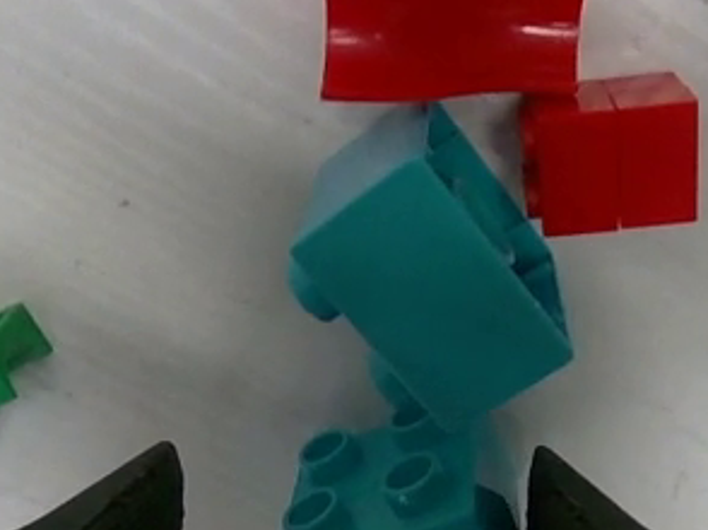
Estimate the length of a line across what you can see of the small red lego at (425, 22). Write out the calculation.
True size ≈ 3.1 cm
Endpoints: (326, 22), (579, 22)
Size in pixels = 579 - 326 = 253 px
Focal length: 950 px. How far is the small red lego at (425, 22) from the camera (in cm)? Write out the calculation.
Distance = focal length × true size / size in pixels = 950 × 3.1 / 253 = 11.6 cm
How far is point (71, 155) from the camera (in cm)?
13.7
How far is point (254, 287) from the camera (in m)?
0.145
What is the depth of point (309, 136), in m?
0.133
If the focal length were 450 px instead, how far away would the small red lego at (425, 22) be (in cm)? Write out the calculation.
Distance = focal length × true size / size in pixels = 450 × 3.1 / 253 = 5.5 cm
